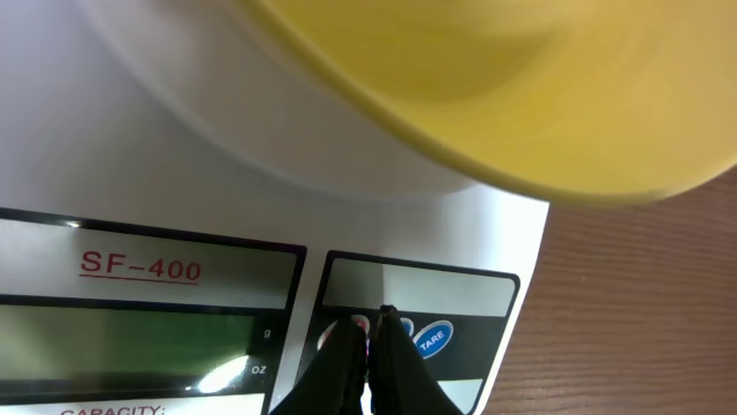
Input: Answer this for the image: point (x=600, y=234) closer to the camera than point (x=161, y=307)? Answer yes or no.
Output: No.
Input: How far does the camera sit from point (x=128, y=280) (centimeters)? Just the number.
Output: 7.8
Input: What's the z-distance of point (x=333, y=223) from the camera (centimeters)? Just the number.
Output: 9.2
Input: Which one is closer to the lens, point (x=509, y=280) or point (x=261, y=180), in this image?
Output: point (x=261, y=180)
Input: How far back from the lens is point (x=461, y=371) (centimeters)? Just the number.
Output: 12.2
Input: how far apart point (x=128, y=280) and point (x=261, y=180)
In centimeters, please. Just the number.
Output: 3.4
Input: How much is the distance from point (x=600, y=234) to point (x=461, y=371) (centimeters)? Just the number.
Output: 9.8
